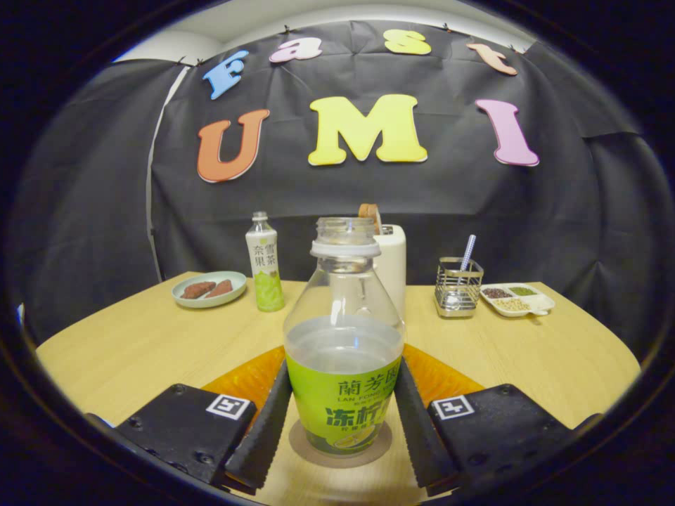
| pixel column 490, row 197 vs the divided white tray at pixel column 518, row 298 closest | The divided white tray at pixel column 518, row 298. |
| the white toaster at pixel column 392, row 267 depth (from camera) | 30.9 centimetres. |
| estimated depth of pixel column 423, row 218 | 55.3 centimetres. |
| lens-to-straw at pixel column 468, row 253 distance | 40.0 centimetres. |
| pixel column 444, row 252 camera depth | 55.8 centimetres. |
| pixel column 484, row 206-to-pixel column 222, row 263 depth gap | 17.1 centimetres. |
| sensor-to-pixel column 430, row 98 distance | 48.3 centimetres. |
